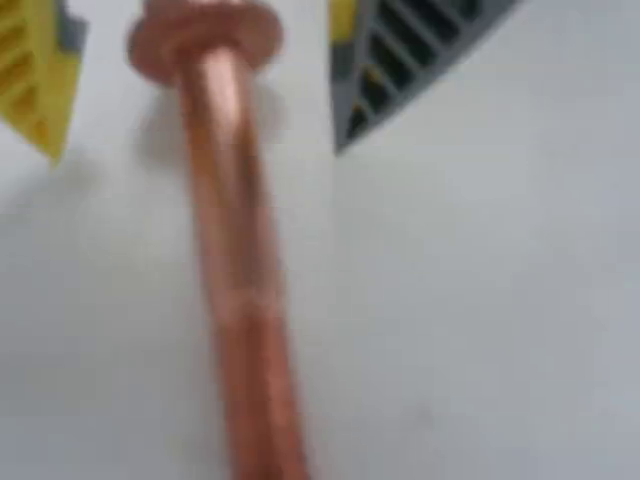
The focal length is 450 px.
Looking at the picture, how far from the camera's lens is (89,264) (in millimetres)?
139

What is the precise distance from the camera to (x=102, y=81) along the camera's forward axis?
12.3 centimetres

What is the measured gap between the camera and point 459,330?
14.8 cm

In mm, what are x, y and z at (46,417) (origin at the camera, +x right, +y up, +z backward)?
(-90, -63, -156)

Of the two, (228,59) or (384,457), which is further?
(384,457)

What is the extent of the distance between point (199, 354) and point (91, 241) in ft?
0.160

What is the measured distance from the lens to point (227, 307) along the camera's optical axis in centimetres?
12.6

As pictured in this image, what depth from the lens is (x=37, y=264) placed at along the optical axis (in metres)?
0.139

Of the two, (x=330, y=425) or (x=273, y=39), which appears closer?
(x=273, y=39)

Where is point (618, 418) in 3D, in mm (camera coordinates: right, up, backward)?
(109, -65, -159)

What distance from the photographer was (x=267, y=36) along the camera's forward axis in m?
0.107

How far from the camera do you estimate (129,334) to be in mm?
147

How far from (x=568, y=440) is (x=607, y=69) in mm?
125

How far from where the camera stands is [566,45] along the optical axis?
0.402 feet

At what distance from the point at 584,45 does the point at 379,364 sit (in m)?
0.111

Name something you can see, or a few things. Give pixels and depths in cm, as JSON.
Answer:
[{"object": "copper-coloured metal bolt", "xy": [241, 301], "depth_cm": 12.5}]

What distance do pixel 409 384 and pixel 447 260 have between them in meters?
0.046
